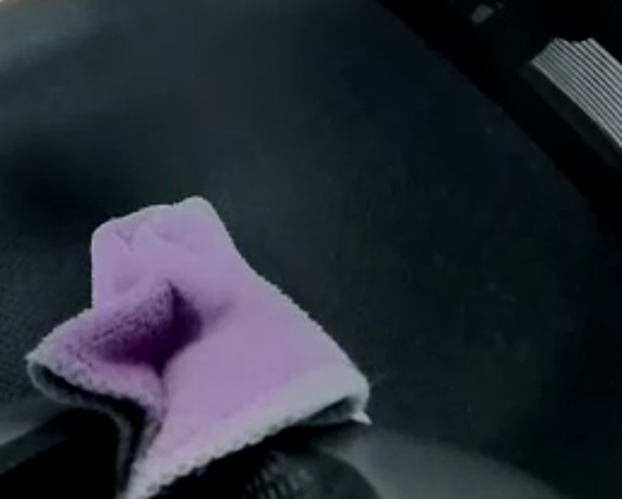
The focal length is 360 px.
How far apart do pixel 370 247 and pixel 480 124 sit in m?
0.140

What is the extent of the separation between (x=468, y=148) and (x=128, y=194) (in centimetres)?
18.5

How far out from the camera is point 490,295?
0.164 meters

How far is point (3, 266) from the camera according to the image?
99 mm

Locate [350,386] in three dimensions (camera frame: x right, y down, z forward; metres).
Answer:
(0.010, 0.032, 0.087)

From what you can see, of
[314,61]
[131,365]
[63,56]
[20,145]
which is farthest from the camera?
[314,61]

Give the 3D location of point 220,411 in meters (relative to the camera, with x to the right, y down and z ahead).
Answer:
(-0.019, 0.038, 0.081)

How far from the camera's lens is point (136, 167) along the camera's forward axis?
134 millimetres

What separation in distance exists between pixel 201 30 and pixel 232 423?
0.200 meters

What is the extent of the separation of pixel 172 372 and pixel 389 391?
76 millimetres

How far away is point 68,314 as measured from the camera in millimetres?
103

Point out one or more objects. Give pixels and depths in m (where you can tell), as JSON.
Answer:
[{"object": "purple cloth", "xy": [196, 341]}, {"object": "seat", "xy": [121, 136], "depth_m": 0.137}]

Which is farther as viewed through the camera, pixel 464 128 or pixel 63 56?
pixel 464 128

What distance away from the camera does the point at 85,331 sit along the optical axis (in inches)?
3.01

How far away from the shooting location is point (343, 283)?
143mm

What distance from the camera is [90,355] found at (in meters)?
0.076

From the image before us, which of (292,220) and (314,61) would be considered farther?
(314,61)

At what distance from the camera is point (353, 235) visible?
0.155 metres
